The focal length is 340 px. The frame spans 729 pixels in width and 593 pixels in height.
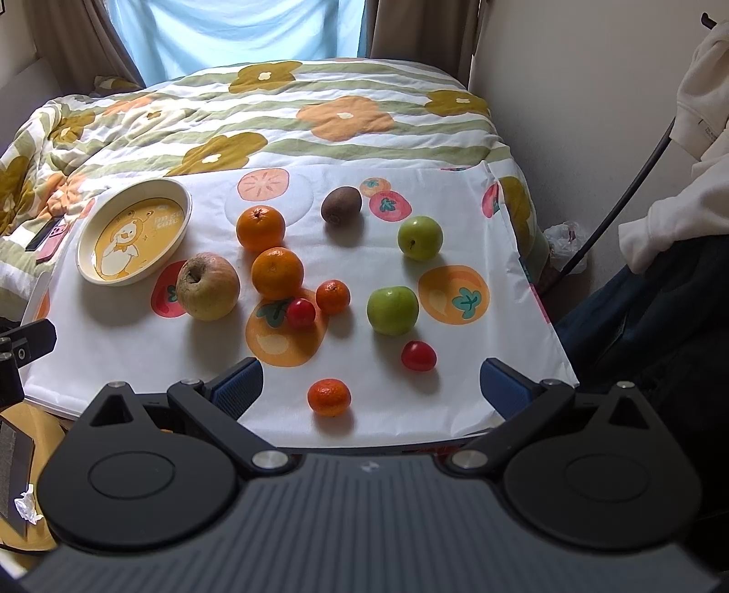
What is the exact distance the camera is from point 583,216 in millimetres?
809

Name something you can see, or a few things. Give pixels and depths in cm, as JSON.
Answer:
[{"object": "kiwi", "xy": [341, 205], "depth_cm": 42.4}, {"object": "yellowish apple", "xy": [207, 286], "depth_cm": 31.7}, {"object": "yellow plate", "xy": [132, 233], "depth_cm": 41.4}]

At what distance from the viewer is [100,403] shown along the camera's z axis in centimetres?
6.5

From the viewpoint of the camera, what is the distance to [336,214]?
42.4 cm

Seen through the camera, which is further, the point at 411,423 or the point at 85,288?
the point at 85,288

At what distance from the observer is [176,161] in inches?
32.28

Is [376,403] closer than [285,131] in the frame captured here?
Yes

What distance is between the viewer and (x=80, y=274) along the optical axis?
33.6 centimetres

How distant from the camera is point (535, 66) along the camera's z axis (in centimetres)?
87.2

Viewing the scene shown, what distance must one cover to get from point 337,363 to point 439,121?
0.871m

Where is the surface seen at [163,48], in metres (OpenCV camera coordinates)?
(-1.030, -1.176, 1.175)

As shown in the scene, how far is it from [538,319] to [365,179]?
322mm

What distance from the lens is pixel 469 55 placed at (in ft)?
4.133

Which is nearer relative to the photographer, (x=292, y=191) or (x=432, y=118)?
(x=292, y=191)

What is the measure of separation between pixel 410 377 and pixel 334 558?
31.0cm

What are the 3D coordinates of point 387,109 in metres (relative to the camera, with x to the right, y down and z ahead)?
(0.062, -0.542, 0.979)

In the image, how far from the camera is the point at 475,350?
1.163 ft

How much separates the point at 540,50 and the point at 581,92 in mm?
262
